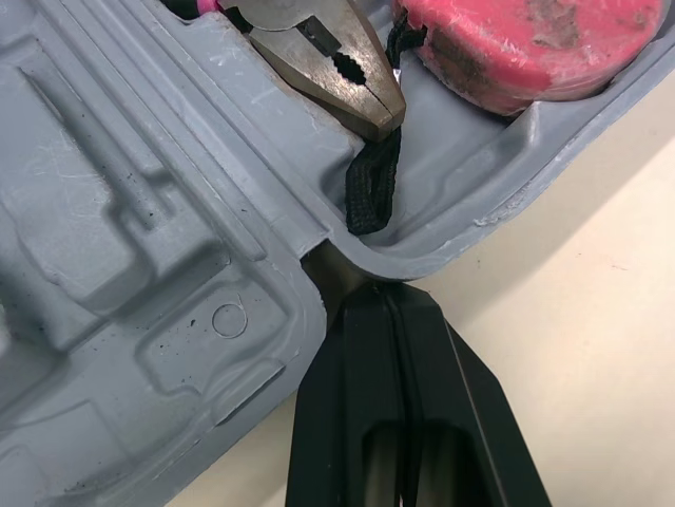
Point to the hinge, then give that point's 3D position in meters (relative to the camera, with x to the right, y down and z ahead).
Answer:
(314,239), at (-0.005, -0.004, 0.083)

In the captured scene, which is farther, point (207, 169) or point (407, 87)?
point (407, 87)

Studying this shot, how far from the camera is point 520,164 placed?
0.091 metres

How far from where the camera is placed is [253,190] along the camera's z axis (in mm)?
87

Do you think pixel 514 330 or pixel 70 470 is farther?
pixel 514 330

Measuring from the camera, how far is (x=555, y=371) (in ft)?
0.350

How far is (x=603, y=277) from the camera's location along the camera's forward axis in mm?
115

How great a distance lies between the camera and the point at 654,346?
109mm

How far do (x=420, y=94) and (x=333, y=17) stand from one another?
0.030 m

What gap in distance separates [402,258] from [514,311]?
0.046 metres

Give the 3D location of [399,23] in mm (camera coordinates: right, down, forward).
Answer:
(15, -59, 103)

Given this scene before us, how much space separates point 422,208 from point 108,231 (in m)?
0.071

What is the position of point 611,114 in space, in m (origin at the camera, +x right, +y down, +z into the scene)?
(0.061, -0.032, 0.091)

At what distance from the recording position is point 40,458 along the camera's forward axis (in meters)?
0.084

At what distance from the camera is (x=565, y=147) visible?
89 millimetres

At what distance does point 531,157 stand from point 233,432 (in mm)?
86

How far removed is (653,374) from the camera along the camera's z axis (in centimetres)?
10.7
